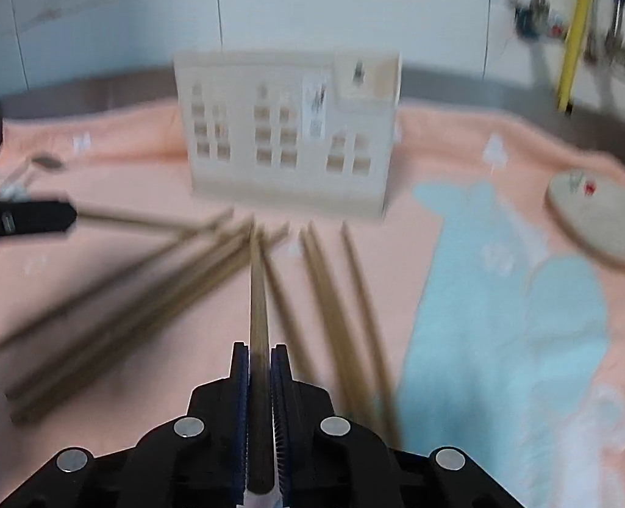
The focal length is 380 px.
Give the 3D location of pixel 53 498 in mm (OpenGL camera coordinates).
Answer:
(-45, -45, -45)

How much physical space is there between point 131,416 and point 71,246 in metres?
0.191

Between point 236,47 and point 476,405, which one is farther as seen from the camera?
point 236,47

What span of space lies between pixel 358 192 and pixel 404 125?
15.8 cm

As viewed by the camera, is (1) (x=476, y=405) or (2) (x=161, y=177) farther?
(2) (x=161, y=177)

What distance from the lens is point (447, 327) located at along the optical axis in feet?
0.779

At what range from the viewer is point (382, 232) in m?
0.323

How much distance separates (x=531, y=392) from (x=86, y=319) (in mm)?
299

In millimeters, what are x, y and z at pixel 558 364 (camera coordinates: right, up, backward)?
(170, -72, -208)

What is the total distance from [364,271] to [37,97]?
1.706 feet

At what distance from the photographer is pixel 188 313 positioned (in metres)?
0.236

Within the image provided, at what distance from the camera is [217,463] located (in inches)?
2.62

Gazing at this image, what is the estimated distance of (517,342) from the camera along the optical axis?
0.739ft

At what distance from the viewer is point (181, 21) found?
1.250ft

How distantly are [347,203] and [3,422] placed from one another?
31.3 centimetres

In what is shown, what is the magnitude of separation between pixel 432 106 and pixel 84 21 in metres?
0.468

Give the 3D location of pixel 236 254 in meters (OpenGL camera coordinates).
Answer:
(-0.059, 0.000, -0.288)

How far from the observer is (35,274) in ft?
0.837

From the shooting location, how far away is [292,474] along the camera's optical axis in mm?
67

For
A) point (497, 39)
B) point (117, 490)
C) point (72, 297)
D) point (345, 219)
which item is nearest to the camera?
point (117, 490)

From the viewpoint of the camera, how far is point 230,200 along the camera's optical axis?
0.350 meters

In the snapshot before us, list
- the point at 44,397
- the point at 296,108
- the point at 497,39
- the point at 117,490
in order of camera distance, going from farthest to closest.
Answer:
the point at 497,39 → the point at 296,108 → the point at 44,397 → the point at 117,490

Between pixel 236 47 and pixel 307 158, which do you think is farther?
pixel 236 47
